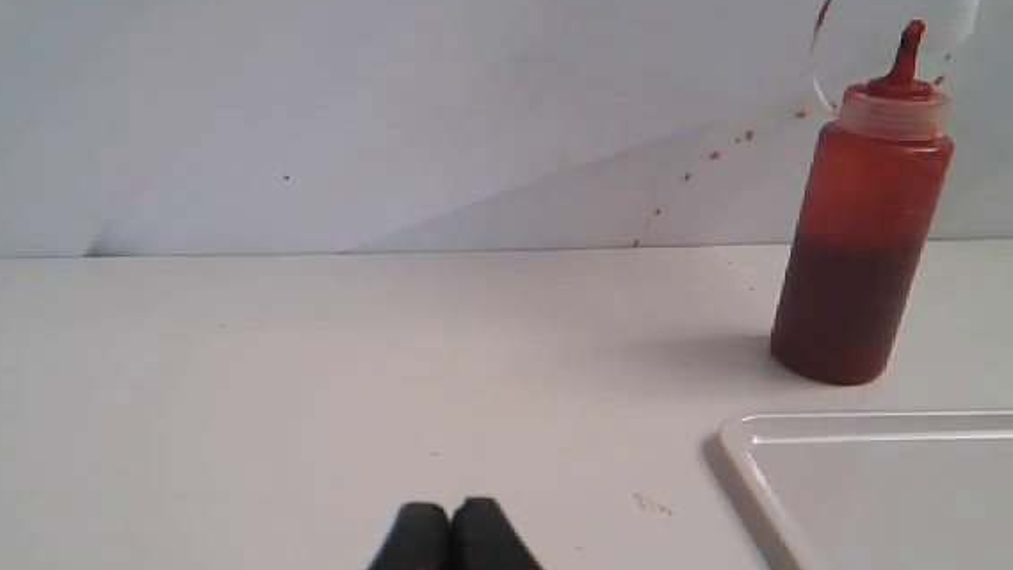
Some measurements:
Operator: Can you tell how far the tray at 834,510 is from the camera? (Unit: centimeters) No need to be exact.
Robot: Close to 43 centimeters.
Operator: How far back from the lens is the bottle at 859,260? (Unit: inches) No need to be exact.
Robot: The depth is 20 inches.
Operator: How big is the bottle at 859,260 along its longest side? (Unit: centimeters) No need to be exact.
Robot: Somewhere around 20 centimeters.
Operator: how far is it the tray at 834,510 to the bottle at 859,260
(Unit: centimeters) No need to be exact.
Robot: It comes to 16 centimeters.
